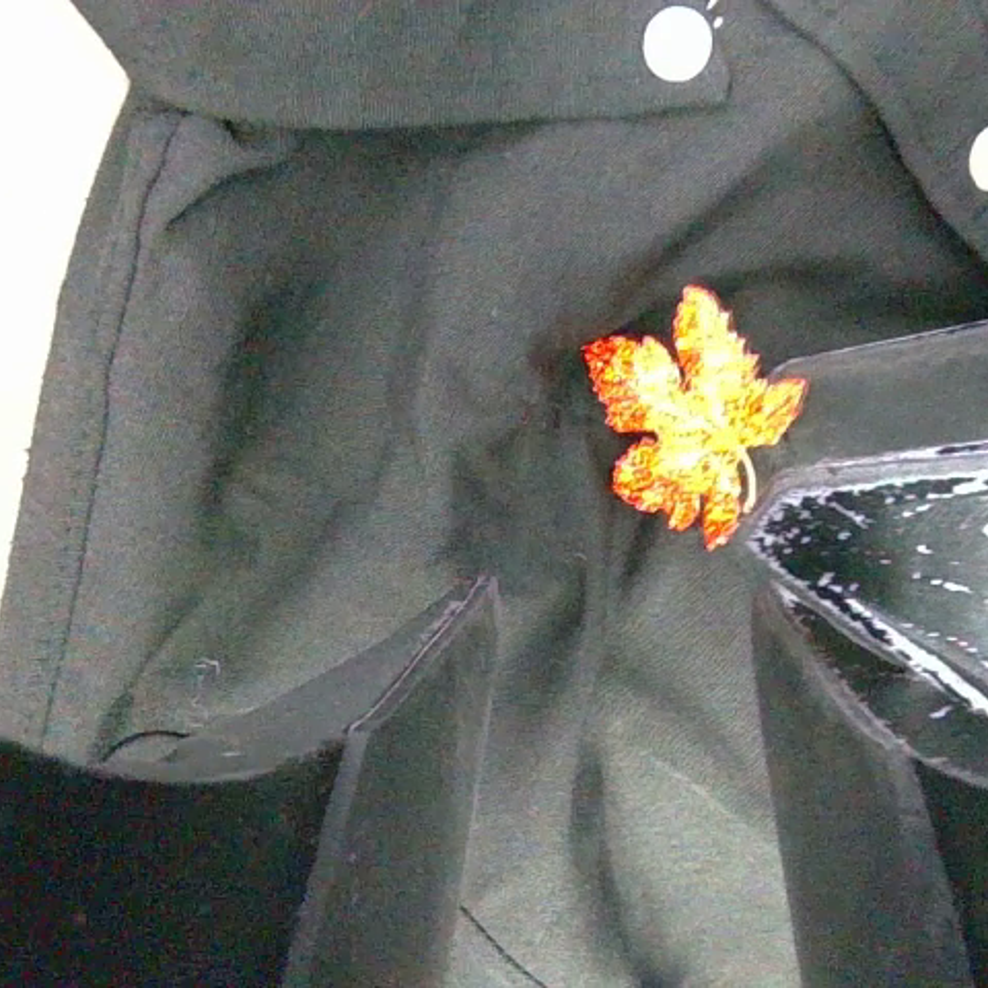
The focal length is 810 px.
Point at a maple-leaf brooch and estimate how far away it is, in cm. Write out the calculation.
Position in the image: (692, 412)
Edges: (612, 488), (747, 350)
Size in the image = sqrt((747 - 612)**2 + (488 - 350)**2) = 193 px
Actual size ~ 3.8 cm
Distance from the camera = focal length * actual size / size in the image = 810 * 3.8 / 193 = 15.9 cm
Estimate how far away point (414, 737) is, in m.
0.088
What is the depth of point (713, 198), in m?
0.140
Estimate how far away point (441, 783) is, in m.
0.100
